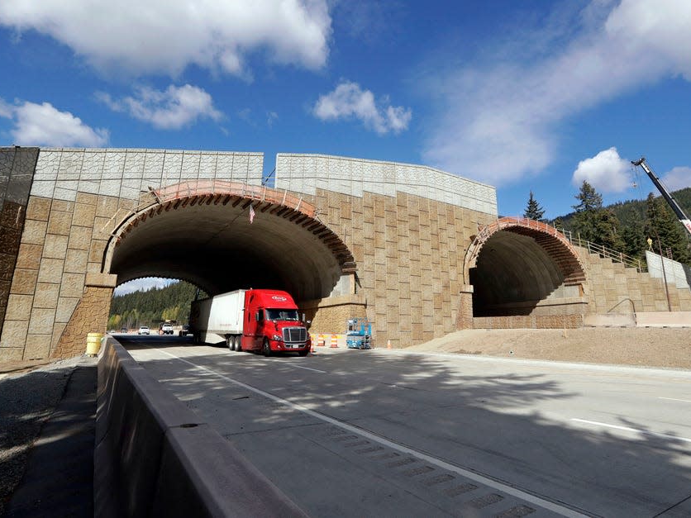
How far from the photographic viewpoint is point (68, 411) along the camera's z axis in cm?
760

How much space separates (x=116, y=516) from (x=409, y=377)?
10641 millimetres

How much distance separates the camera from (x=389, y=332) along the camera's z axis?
28.8 metres

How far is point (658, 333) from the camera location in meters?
21.5

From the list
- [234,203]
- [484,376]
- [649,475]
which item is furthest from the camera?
[234,203]

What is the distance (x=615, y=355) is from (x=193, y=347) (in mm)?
26219

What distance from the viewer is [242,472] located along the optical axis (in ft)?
5.99

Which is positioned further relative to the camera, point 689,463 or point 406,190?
point 406,190

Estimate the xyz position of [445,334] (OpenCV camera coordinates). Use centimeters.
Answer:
(802, 604, 3117)

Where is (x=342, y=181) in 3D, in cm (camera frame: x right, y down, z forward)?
(-26, -592, 2928)

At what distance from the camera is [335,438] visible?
585 centimetres

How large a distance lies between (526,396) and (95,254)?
838 inches

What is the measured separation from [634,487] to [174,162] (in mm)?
24968

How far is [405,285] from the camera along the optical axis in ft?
98.6

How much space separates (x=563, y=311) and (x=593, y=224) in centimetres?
4995

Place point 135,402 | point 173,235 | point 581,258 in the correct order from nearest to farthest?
point 135,402
point 173,235
point 581,258

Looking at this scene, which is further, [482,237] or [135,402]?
[482,237]

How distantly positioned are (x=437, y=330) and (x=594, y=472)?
26678 millimetres

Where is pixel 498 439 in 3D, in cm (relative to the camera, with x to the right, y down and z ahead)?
(233, 276, 595)

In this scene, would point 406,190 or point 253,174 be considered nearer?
point 253,174

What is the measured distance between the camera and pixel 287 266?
3339 centimetres

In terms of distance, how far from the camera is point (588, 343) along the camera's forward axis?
73.4ft

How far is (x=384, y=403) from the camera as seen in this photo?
27.9 ft
